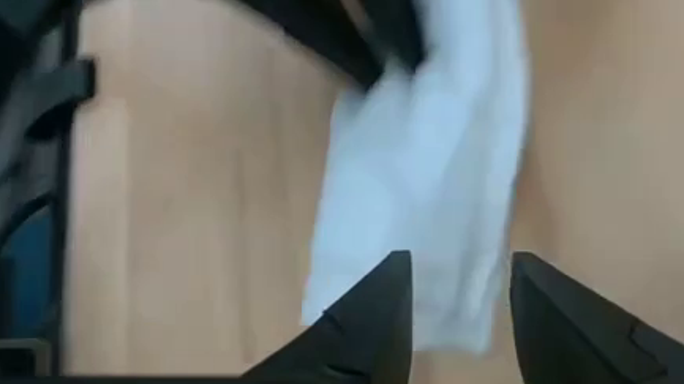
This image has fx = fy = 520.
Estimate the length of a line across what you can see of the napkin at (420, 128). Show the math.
Actual size ≈ 6.5 cm
Opposite edges: (331, 114), (523, 145)
Size in the image = sqrt((523 - 331)^2 + (145 - 114)^2) = 194 px
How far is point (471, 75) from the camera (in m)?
0.152
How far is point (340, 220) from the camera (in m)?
0.158
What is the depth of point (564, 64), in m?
0.159
